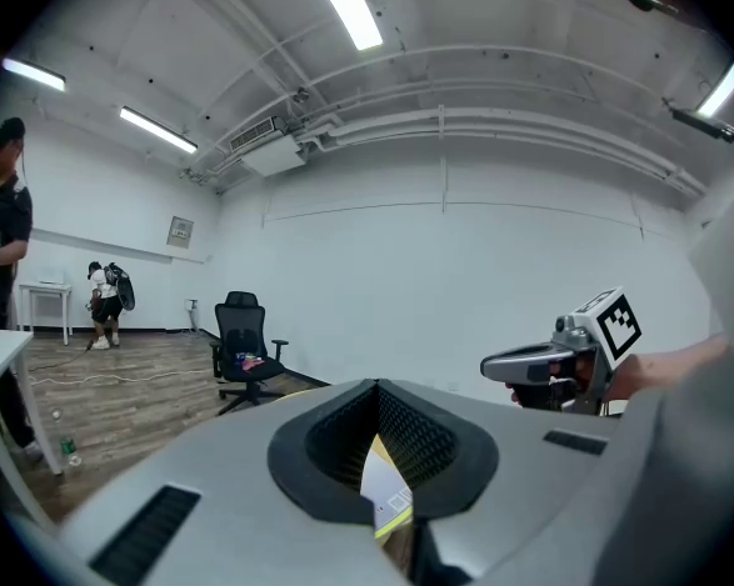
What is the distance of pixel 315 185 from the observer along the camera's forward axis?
2.400 metres

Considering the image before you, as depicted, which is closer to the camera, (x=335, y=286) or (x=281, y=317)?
(x=335, y=286)

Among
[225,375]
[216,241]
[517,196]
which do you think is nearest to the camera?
[225,375]

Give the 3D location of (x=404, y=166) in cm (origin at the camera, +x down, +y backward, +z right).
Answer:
(-148.4, -194.6, 43.0)

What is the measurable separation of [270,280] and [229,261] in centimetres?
128.1

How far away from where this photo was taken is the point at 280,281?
2.470 meters

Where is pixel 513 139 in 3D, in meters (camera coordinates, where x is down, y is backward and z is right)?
(-1.475, -1.207, 1.381)

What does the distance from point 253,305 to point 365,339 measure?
4.156 feet

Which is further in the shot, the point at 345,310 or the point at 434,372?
the point at 345,310

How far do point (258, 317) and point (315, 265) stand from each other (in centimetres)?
90.1

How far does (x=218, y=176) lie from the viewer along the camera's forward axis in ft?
9.283

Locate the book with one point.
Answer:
(389, 501)

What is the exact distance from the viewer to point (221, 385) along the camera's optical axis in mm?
1665

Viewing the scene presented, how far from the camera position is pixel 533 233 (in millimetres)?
1420

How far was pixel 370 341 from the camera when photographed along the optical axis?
1.940 metres

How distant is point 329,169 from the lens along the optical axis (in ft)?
7.681

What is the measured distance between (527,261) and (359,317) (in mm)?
1772

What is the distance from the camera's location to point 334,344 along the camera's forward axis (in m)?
2.094
